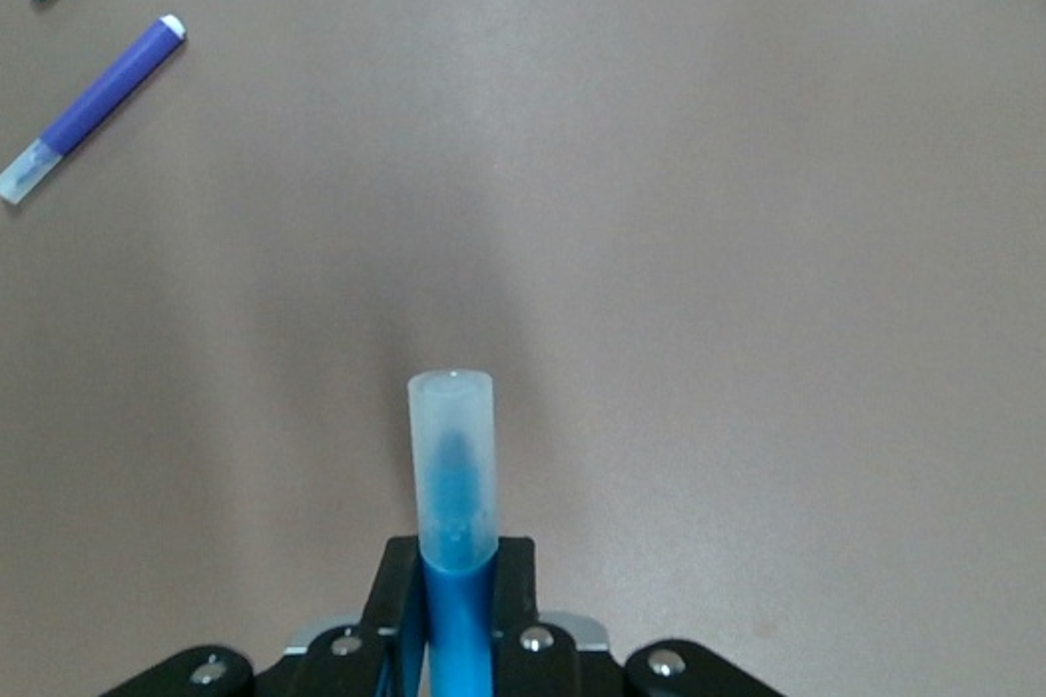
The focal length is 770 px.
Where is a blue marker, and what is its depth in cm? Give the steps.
Location: (168, 32)
Endpoints: (2, 196), (181, 20)
Apparent size = sqrt((181 - 2)^2 + (196 - 20)^2) = 251 px
Real size ≈ 13.3 cm
Distance = focal length * real size / apparent size = 770 * 13.3 / 251 = 40.8 cm
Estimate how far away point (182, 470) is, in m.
0.376
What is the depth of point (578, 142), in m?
0.403
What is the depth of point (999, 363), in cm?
36.9
